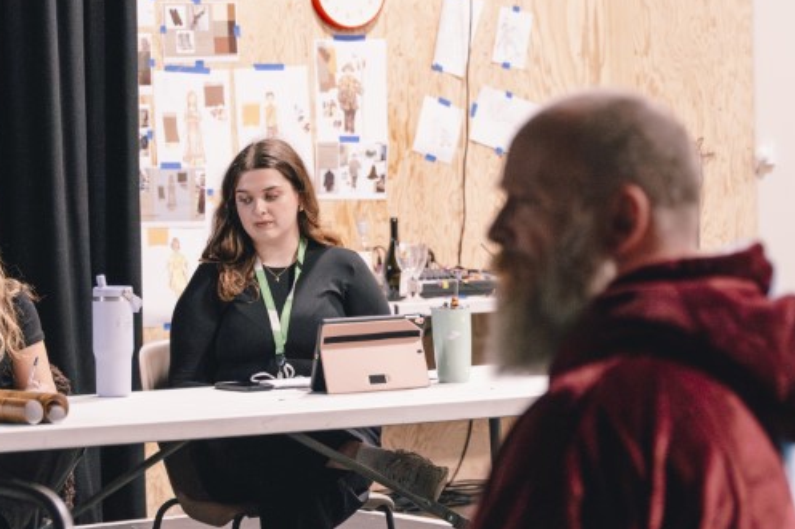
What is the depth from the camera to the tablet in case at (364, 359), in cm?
422.7
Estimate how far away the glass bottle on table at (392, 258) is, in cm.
675.0
